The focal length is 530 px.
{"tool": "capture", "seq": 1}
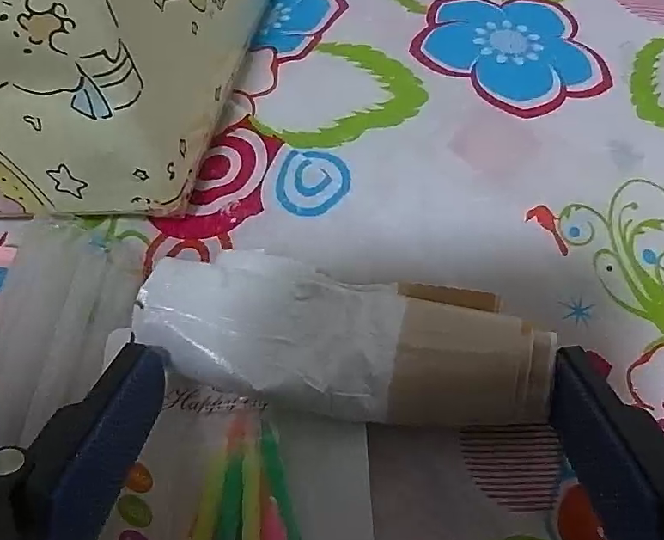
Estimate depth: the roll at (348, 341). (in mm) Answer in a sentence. The z-distance from the camera to the roll at (348, 341) is 116mm.
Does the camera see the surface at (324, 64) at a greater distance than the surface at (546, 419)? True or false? True
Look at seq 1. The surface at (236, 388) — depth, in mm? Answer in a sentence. By my estimate, the surface at (236, 388) is 119mm from the camera.
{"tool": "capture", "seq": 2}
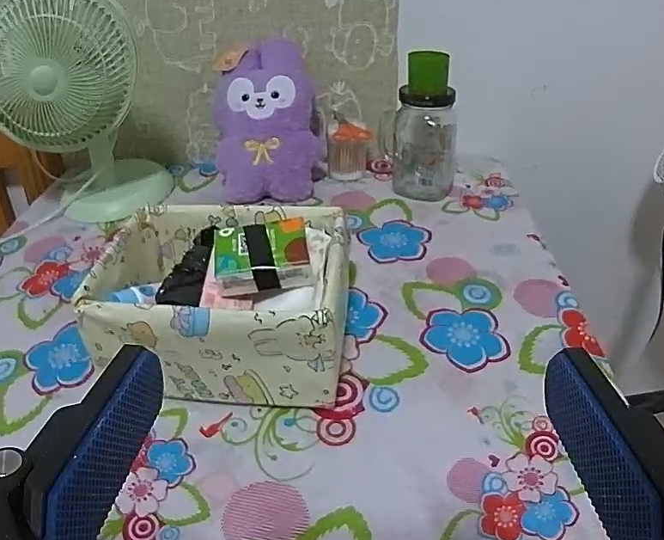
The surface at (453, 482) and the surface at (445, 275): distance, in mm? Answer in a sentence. The 3D distance between the surface at (453, 482) and the surface at (445, 275) comes to 250mm.
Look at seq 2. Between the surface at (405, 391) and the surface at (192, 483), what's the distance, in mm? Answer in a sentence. Measured in 3D, the distance from the surface at (405, 391) to the surface at (192, 483) is 180mm.
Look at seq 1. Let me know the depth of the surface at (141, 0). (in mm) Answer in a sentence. The estimated depth of the surface at (141, 0) from the camera is 116mm.
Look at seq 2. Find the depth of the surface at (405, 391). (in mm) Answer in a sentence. By my estimate, the surface at (405, 391) is 416mm from the camera.
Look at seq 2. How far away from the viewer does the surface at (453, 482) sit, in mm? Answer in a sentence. Seen from the camera, the surface at (453, 482) lies at a depth of 342mm.
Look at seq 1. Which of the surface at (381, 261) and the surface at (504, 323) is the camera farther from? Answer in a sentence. When the surface at (381, 261) and the surface at (504, 323) are compared by camera distance, the farther is the surface at (381, 261).
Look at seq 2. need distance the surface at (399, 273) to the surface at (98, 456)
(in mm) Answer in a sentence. The actual distance between the surface at (399, 273) and the surface at (98, 456) is close to 479mm.
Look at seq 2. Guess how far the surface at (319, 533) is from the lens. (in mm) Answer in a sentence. The z-distance from the camera to the surface at (319, 533) is 315mm.
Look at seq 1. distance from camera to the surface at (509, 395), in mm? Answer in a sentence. The camera sees the surface at (509, 395) at a depth of 108mm.
